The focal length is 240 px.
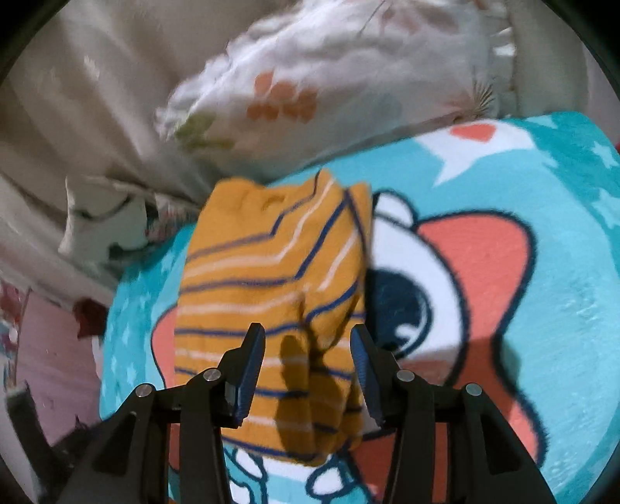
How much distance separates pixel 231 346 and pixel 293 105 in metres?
0.242

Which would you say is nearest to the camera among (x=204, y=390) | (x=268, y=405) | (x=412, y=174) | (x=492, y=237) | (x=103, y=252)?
(x=204, y=390)

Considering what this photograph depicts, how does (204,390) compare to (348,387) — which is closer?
(204,390)

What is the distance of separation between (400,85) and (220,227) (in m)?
0.247

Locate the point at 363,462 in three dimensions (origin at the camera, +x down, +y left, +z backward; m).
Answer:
(0.145, -0.042, -0.128)

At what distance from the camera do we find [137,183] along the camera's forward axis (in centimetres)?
35.2

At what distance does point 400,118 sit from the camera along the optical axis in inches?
8.58

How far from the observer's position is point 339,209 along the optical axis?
18.6 centimetres

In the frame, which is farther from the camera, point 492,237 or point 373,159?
point 373,159

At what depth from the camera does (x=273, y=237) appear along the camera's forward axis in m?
0.195

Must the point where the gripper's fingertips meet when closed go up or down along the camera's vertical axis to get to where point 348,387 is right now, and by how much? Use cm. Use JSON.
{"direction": "down", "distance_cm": 4.1}

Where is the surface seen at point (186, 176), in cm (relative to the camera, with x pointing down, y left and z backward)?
(-16.5, 22.2, -37.6)

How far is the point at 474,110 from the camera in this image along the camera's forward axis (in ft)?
0.627

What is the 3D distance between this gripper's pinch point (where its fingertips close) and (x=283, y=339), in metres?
0.027

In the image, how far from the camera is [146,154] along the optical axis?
309mm

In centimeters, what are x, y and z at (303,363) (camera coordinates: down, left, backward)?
(5.8, 0.2, -13.4)

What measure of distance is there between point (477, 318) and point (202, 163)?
426mm

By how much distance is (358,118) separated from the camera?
0.223m

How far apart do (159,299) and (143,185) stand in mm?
226

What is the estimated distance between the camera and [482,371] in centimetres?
11.9

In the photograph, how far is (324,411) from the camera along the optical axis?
0.424 feet

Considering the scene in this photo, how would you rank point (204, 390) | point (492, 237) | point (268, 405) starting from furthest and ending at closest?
1. point (492, 237)
2. point (268, 405)
3. point (204, 390)

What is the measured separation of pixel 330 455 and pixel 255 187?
296 mm

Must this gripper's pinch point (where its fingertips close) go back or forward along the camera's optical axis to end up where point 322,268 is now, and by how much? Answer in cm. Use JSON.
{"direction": "forward", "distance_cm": 3.8}

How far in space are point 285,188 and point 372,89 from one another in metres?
0.154

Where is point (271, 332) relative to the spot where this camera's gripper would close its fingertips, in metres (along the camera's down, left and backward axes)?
(0.008, 0.025, -0.026)
